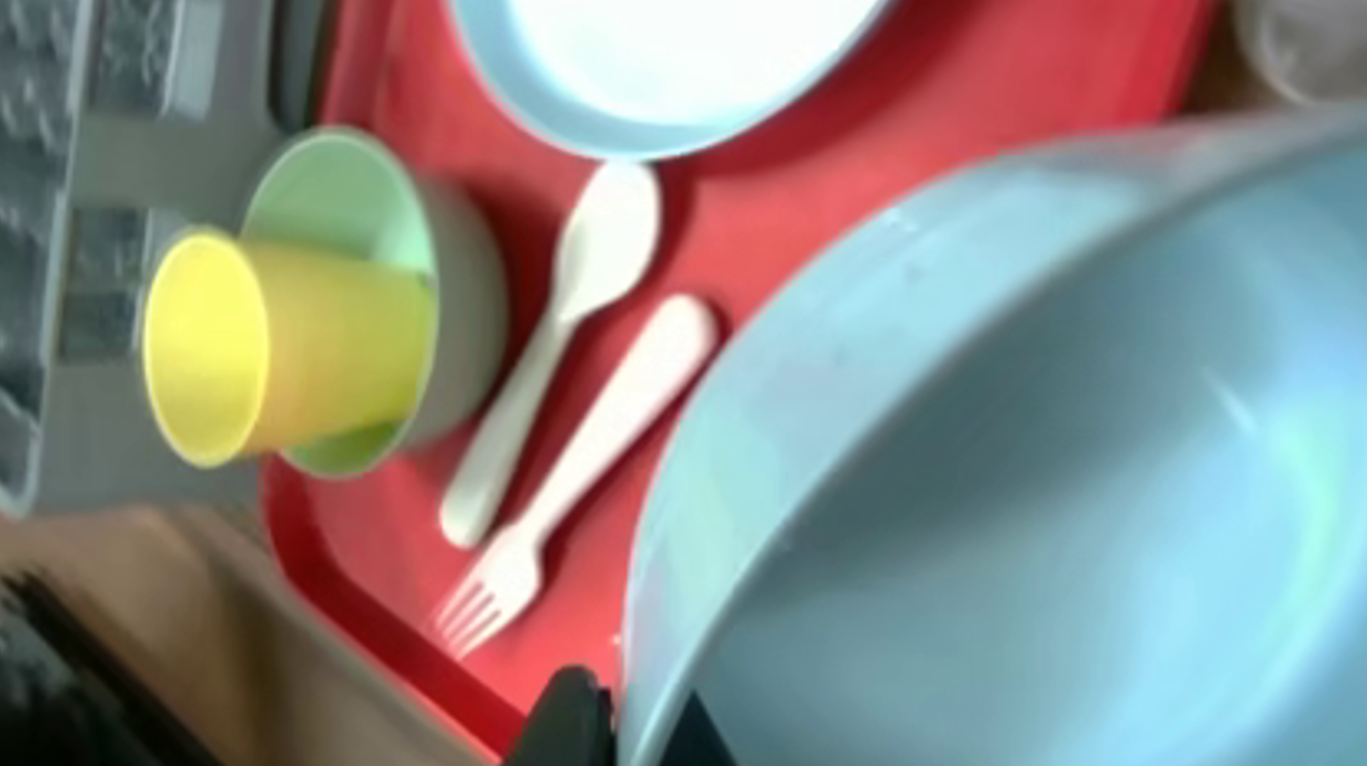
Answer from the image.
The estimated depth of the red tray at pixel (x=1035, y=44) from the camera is 25.8 cm.
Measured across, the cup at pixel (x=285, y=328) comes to 6.4 cm.
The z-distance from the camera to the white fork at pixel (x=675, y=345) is 32.1 cm.
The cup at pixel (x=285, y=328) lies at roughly 32.8 cm from the camera.
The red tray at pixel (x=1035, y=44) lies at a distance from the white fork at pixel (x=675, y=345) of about 12.8 cm.
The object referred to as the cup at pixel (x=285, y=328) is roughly 9.7 cm long.
